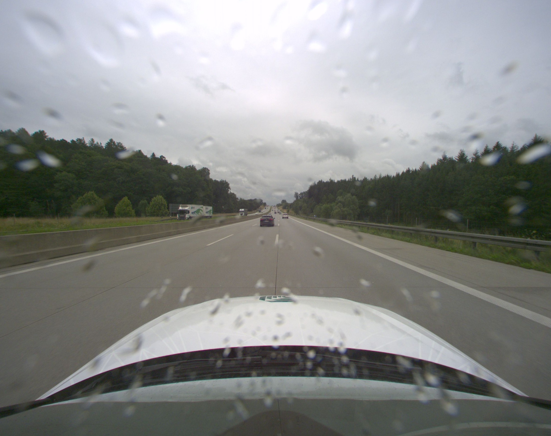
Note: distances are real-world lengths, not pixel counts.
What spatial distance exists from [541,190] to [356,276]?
3376 inches

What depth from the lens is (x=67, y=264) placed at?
22.7 feet

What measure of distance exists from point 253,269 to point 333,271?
214cm

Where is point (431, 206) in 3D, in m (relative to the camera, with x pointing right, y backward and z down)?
(55.75, -78.39, -3.93)

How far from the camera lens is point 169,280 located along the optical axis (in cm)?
518

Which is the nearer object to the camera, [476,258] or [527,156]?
[476,258]

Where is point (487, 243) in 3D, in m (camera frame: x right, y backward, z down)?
(7.54, -7.85, 0.88)

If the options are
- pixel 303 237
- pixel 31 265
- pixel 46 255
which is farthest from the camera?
pixel 303 237

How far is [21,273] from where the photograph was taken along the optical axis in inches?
234

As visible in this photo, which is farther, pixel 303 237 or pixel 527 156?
pixel 527 156

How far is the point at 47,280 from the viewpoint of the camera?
5291mm

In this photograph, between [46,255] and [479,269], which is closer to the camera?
[479,269]

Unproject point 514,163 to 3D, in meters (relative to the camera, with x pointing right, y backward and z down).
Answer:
(72.83, -66.70, -16.32)

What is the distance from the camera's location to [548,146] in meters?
70.4

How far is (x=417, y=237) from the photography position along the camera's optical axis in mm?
12348

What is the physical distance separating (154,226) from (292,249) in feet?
35.3

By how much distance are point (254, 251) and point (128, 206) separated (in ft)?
192

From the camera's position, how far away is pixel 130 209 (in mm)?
54329

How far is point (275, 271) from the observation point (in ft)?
19.3

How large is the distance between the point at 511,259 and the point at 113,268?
1167 cm

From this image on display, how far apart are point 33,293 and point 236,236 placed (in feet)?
36.5

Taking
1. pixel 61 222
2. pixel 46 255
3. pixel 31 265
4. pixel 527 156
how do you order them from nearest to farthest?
pixel 31 265, pixel 46 255, pixel 61 222, pixel 527 156

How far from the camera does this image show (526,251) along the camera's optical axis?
6.87 metres
